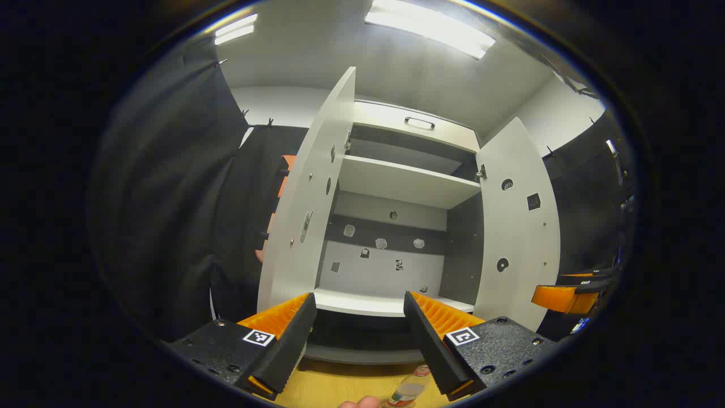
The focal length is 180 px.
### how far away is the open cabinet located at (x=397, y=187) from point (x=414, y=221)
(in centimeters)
17.9cm

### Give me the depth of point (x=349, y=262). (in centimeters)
64.0cm

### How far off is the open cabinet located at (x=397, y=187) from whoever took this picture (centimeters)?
63.3cm

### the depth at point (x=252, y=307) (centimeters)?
73.9cm

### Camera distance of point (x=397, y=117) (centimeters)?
58.2cm

